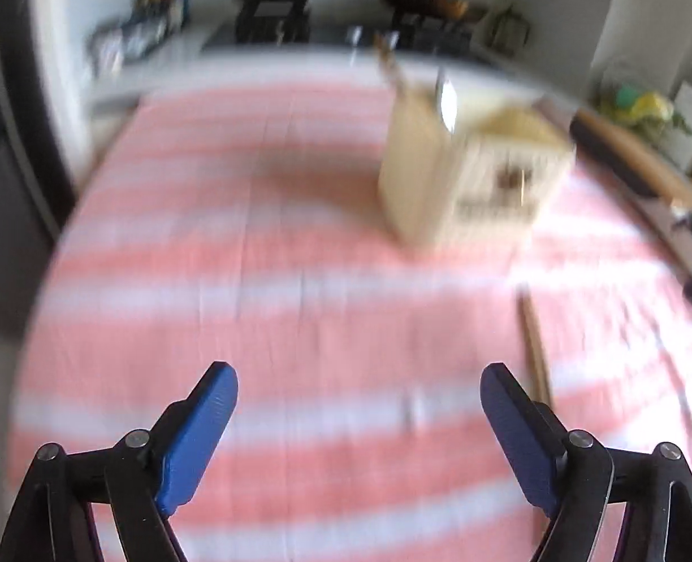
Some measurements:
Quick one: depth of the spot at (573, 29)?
667 millimeters
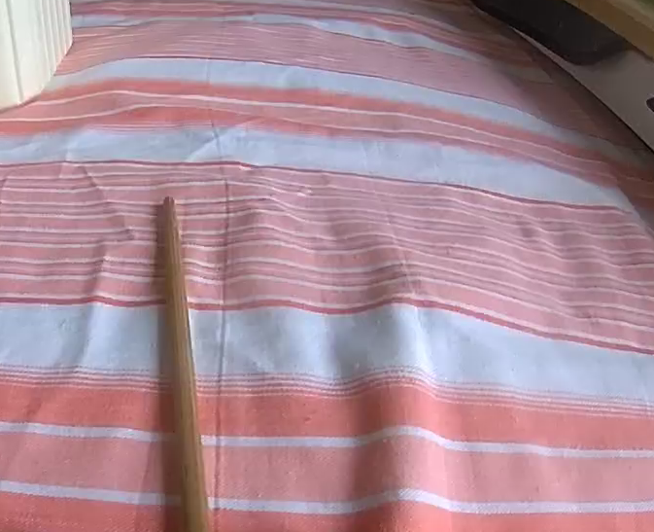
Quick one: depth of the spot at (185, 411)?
139 millimeters
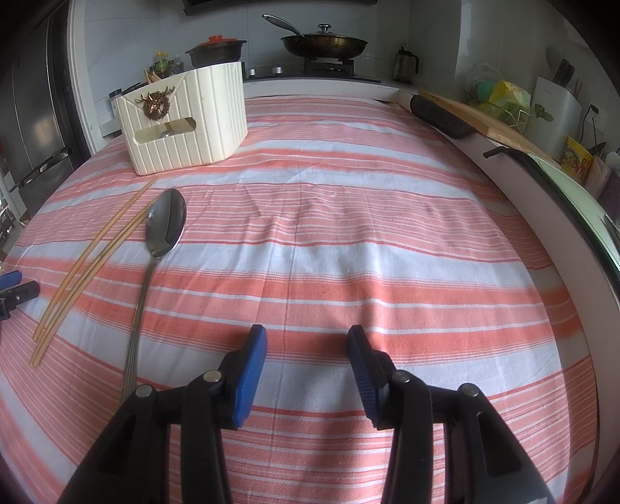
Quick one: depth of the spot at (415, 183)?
223 millimeters
